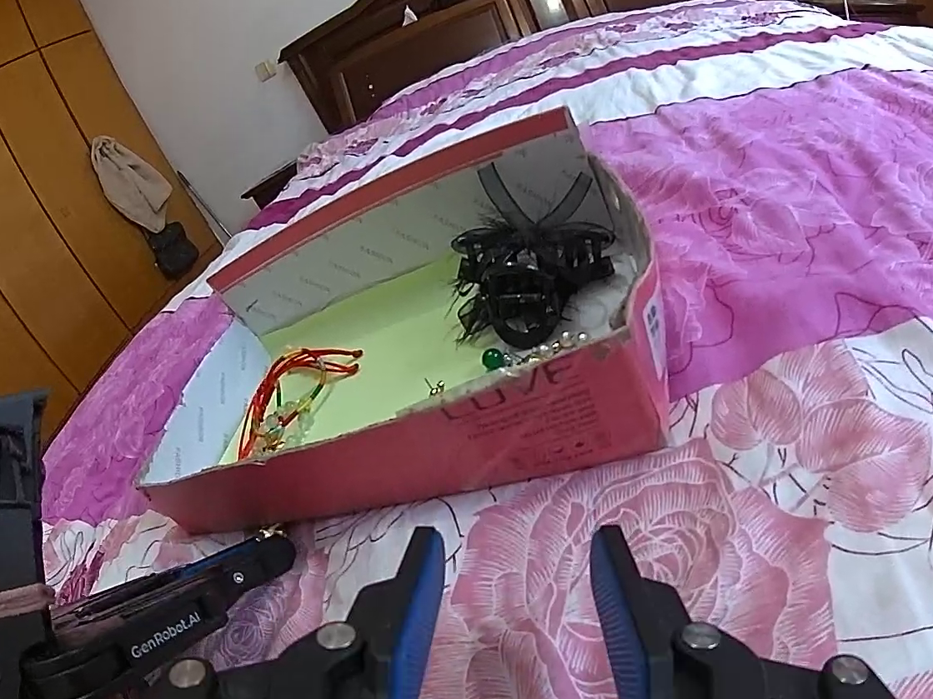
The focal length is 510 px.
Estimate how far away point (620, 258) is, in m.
0.25
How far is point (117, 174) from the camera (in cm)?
155.8
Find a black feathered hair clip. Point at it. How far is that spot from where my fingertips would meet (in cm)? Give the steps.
Where the fingertips would meet: pixel (518, 554), depth ≈ 12.9 cm
Black feathered hair clip: pixel (519, 275), depth ≈ 22.7 cm
Forward = object depth - fingertip depth = 22.7 - 12.9 = 9.8 cm
Right of the fingertips ≈ 0.1 cm
Down from the fingertips ≈ -9.9 cm
Distance = sqrt(forward^2 + right^2 + down^2) = sqrt(9.8^2 + 0.1^2 + (-9.9)^2) = 13.9 cm
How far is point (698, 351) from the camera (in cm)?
19.2
